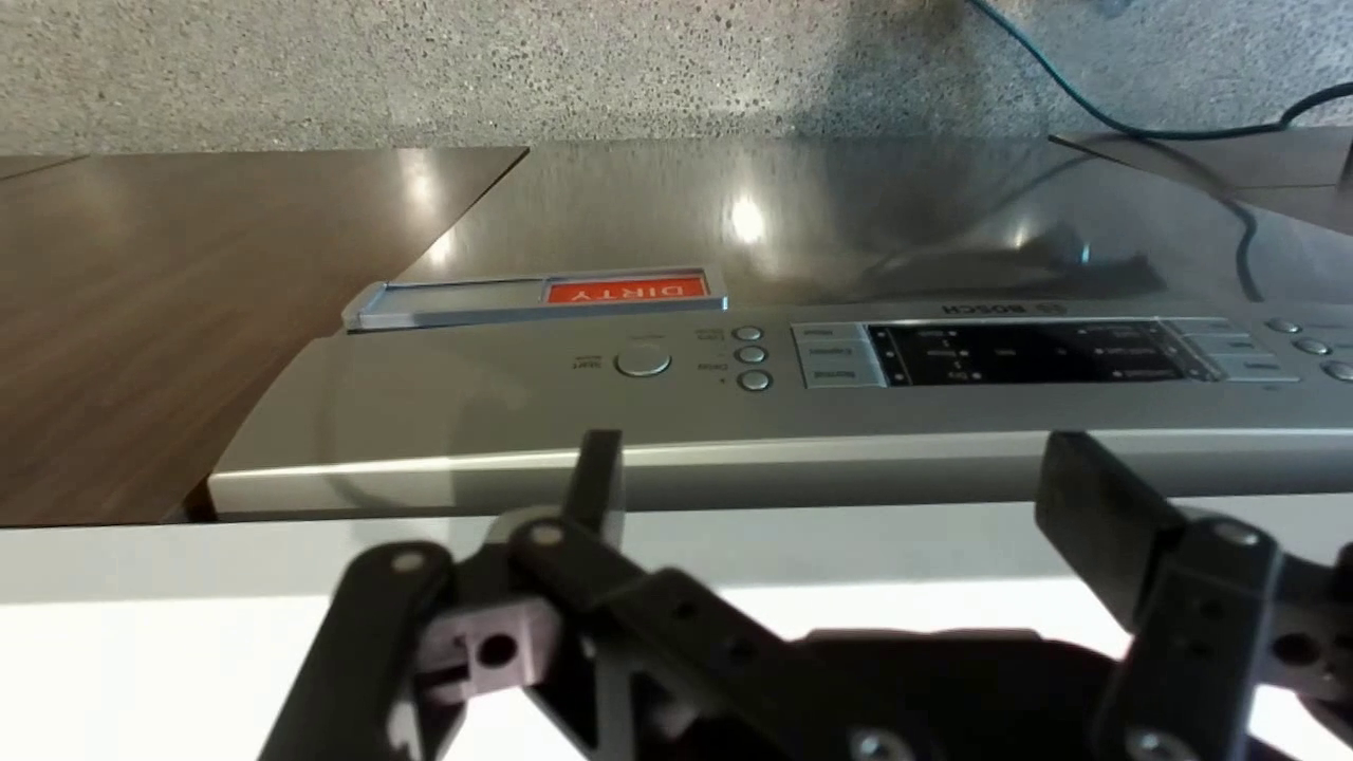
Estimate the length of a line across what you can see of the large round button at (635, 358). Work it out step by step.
True size ≈ 2.1 cm
Edge pixels: (616, 358), (671, 358)
Size in the image = 671 - 616 = 55 px
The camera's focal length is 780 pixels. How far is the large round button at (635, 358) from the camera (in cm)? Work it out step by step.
Distance from the camera = focal length · true size / size in the image = 780 · 2.1 / 55 = 29.8 cm
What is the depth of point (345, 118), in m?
0.950
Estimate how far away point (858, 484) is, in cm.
26.0
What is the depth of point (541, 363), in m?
0.298
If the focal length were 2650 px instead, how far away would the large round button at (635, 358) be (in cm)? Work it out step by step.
Distance from the camera = focal length · true size / size in the image = 2650 · 2.1 / 55 = 101.2 cm
